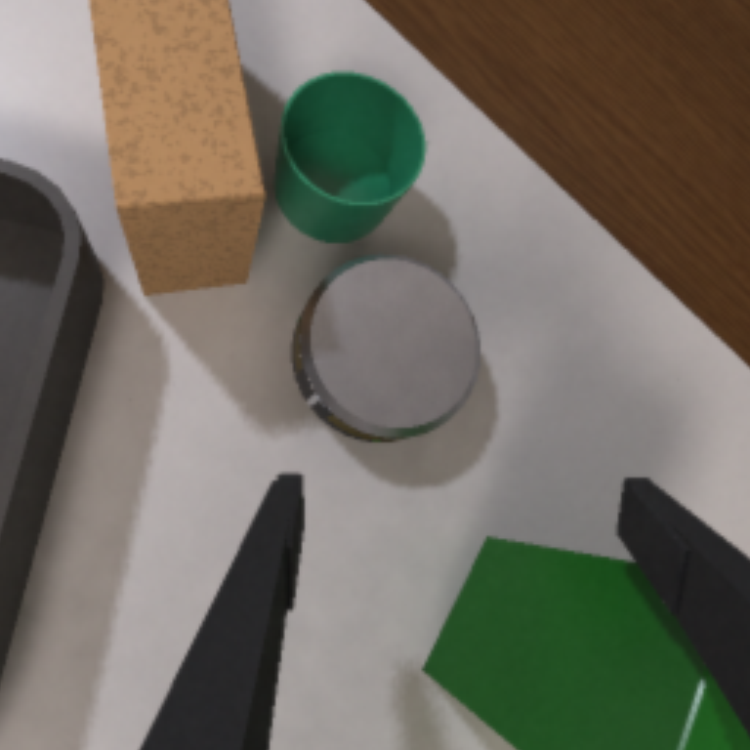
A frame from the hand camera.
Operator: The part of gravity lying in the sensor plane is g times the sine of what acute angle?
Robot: About 18°
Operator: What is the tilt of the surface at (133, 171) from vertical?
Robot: About 90°
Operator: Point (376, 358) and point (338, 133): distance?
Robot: About 5.1 in
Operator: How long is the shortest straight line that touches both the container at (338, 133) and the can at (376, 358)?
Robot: About 0.7 in
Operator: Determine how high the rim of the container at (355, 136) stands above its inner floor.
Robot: About 1.8 in
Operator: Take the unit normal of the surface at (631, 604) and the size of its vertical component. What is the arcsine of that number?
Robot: About 0°
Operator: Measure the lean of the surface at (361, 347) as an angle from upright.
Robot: About 90°
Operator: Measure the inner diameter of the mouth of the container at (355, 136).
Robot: About 2.5 in
